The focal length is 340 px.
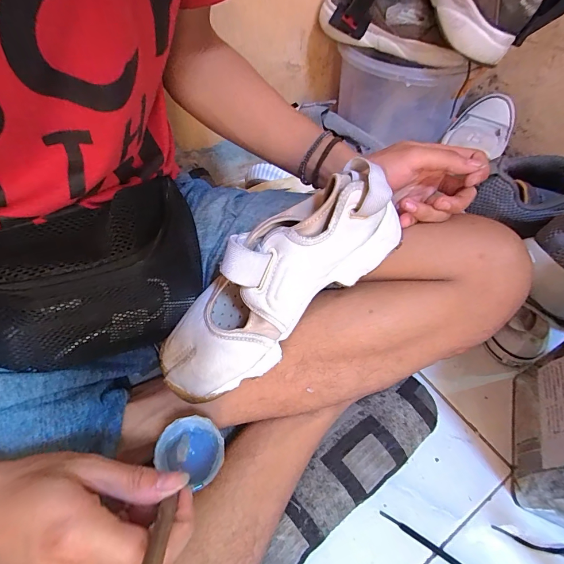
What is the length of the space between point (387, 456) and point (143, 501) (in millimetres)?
249

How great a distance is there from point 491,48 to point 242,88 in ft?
1.04

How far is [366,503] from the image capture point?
0.36m

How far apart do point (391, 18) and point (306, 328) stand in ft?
1.63

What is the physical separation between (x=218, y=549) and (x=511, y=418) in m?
0.36

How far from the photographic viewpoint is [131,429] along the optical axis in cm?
30.9

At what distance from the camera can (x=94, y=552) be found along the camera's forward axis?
0.584 feet

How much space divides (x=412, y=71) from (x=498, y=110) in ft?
0.60

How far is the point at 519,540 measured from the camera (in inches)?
13.61

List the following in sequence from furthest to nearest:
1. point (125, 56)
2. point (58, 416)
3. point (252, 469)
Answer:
point (252, 469) > point (58, 416) > point (125, 56)

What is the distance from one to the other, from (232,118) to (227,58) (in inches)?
2.49

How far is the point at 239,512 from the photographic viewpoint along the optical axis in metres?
0.28

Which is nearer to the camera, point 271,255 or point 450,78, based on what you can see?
point 271,255

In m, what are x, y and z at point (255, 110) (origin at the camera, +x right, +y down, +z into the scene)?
(-0.028, -0.185, 0.371)

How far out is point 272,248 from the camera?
27.7 cm

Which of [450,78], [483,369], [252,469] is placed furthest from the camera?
[450,78]

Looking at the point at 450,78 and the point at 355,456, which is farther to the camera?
the point at 450,78

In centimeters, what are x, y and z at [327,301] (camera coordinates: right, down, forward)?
(4.3, 1.8, 32.7)

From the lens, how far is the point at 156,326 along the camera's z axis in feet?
1.11

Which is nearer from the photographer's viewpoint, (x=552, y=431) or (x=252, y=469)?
(x=252, y=469)

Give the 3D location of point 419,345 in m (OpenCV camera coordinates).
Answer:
(0.129, 0.060, 0.323)

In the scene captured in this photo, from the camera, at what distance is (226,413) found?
321mm

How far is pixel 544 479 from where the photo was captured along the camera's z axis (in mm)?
333
